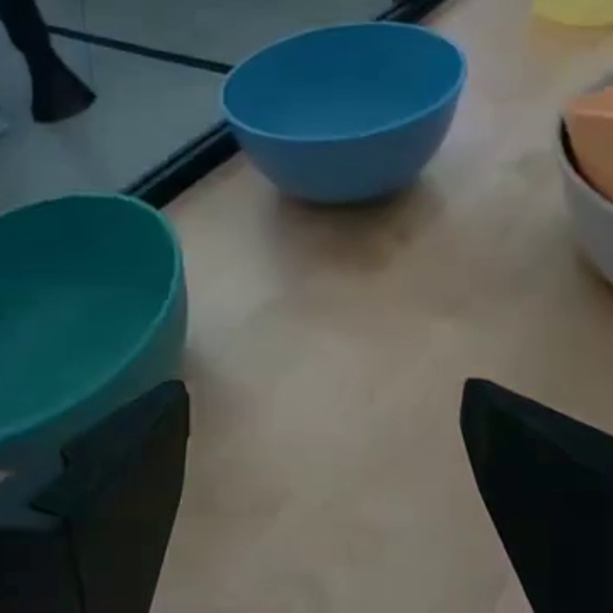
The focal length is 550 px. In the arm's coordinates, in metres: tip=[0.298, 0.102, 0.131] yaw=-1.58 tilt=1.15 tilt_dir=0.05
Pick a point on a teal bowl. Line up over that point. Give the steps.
Teal bowl: pixel (24, 324)
Spot straight below the gripper: below the picture
Offset right in the picture ~ -0.182 m
Offset up in the picture ~ 0.163 m
Picture right, in the arm's axes = (cos(yaw), sin(yaw)) = (cos(-1.58), sin(-1.58)) = (-0.009, -1.000)
Picture up, in the arm's axes = (-sin(yaw), cos(yaw)) = (1.000, -0.009)
Move = offset right * picture right + offset up * picture up = -0.182 * (-0.009, -1.000) + 0.163 * (1.000, -0.009) = (0.165, 0.181) m
Target = tip + move = (0.298, 0.102) + (0.165, 0.181) = (0.463, 0.283) m
Length of the move = sqrt(0.165**2 + 0.181**2) = 0.245 m
Lined up to begin with (within 0.02 m)? 0.245 >= 0.02, so no
